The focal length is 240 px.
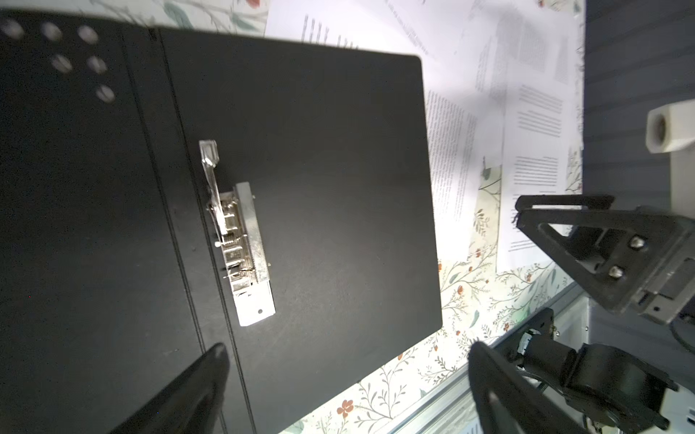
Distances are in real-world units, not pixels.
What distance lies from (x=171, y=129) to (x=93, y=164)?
0.046m

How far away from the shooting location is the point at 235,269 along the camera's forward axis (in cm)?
19.1

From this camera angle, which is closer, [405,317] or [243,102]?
[243,102]

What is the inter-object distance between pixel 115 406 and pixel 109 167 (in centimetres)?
14.6

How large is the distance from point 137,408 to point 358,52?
0.316 metres

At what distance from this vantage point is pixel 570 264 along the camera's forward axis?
0.178 meters

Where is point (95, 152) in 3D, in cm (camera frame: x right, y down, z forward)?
(-15.2, -3.6, 14.7)

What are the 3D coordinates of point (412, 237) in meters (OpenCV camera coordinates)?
(0.075, 0.022, 0.283)

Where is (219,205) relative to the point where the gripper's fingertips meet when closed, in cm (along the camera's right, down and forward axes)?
(-9.2, -5.8, 8.4)

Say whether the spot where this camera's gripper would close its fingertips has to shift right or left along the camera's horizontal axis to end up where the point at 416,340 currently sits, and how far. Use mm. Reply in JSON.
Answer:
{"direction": "right", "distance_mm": 85}

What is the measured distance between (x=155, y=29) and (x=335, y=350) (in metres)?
0.275

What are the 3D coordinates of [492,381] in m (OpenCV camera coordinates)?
(0.047, 0.050, 0.079)

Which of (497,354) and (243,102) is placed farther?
(243,102)

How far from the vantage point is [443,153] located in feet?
0.980

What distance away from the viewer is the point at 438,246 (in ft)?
1.005

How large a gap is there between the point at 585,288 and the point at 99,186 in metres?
0.326

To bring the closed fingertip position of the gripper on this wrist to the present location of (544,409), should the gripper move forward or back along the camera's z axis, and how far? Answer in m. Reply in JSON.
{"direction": "back", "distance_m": 0.031}

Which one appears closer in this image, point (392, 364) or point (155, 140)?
point (155, 140)

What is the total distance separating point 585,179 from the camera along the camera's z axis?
53.2cm

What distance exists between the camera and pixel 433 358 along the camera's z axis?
317 mm

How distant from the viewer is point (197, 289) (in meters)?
0.179

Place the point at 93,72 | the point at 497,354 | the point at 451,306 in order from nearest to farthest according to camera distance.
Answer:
the point at 497,354 → the point at 93,72 → the point at 451,306

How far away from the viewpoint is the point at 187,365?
0.589 ft

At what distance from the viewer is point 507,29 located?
0.343m

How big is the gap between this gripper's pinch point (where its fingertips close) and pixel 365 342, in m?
0.183

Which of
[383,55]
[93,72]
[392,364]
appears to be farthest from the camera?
[392,364]

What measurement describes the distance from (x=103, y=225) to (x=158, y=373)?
0.102 meters
